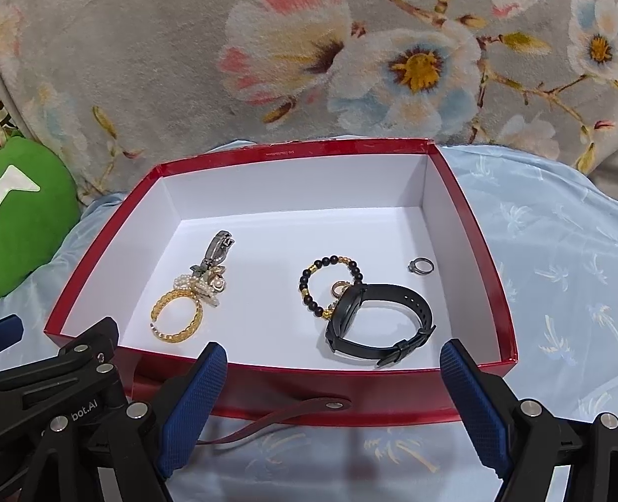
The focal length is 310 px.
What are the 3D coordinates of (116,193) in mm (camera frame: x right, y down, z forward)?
(-374, -114, 507)

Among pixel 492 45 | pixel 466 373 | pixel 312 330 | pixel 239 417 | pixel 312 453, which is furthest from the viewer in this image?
pixel 492 45

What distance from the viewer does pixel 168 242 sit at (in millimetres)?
371

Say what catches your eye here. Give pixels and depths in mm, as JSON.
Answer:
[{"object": "grey plush blanket", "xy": [182, 55], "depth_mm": 328}]

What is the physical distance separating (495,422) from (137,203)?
36.4 centimetres

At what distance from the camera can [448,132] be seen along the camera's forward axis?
41.4 cm

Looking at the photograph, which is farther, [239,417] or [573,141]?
[573,141]

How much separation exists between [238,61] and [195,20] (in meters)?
0.085

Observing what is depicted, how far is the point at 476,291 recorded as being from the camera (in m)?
0.188

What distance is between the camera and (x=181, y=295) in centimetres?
29.9

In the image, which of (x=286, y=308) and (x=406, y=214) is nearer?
(x=286, y=308)

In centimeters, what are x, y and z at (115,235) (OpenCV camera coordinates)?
(-20.1, -1.9, 27.5)

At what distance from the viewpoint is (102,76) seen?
0.330 meters

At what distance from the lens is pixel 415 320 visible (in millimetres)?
245

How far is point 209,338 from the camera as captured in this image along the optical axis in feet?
0.852

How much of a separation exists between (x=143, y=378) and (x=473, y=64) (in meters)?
0.490

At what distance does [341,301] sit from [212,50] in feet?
1.143

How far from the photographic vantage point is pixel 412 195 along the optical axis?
1.120ft
